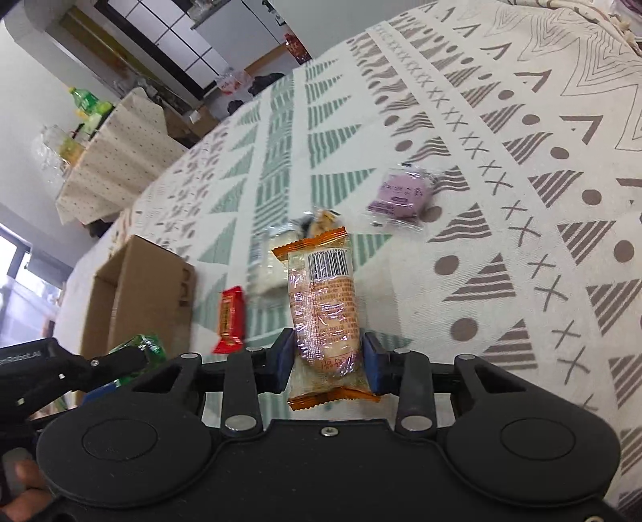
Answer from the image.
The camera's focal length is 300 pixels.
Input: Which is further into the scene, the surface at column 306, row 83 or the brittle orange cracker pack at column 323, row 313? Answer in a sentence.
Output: Of the surface at column 306, row 83 and the brittle orange cracker pack at column 323, row 313, the more remote from the camera is the surface at column 306, row 83.
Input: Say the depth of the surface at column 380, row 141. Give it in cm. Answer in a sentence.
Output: The range from the camera to the surface at column 380, row 141 is 27.9 centimeters.
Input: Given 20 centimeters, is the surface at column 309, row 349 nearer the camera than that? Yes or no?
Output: yes
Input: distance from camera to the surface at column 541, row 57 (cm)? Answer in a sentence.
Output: The surface at column 541, row 57 has a depth from the camera of 19.5 centimeters.
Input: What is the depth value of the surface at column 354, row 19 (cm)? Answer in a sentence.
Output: From the viewpoint of this photo, the surface at column 354, row 19 is 109.3 centimeters away.
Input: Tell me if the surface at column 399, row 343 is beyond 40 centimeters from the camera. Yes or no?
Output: no
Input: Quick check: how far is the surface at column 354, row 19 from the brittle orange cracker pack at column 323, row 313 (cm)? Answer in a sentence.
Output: The direct distance between the surface at column 354, row 19 and the brittle orange cracker pack at column 323, row 313 works out to 154.9 centimeters.
